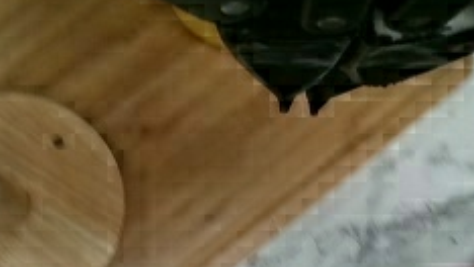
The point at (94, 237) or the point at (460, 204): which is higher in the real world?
The point at (94, 237)
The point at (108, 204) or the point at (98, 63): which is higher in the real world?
The point at (108, 204)
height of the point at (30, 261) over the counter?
Roughly 43 millimetres
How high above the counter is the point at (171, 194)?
Roughly 17 millimetres
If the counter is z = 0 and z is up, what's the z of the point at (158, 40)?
Roughly 15 millimetres
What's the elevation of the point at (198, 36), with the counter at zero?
Roughly 16 millimetres
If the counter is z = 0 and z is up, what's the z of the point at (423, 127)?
Roughly 0 millimetres
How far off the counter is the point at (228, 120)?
Roughly 16 millimetres
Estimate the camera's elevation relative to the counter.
Roughly 421 millimetres
